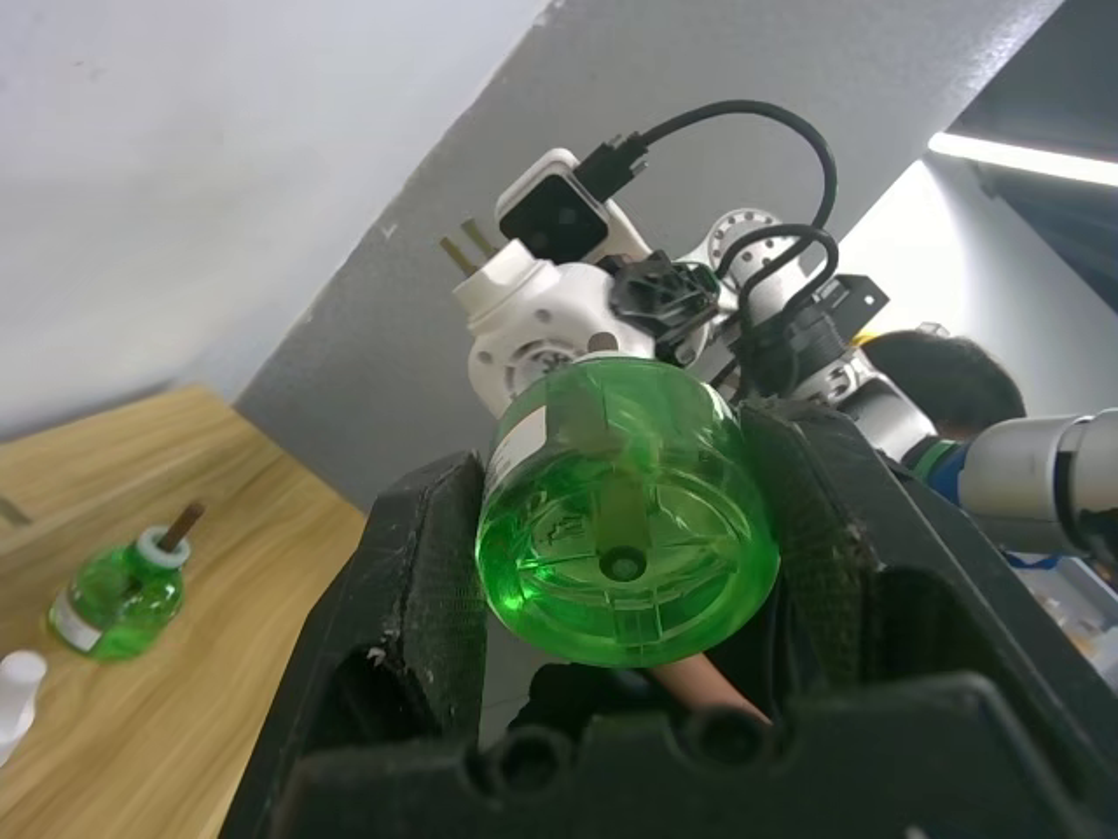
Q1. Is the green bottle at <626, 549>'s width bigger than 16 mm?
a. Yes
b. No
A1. a.

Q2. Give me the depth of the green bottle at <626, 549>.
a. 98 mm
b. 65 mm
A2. a.

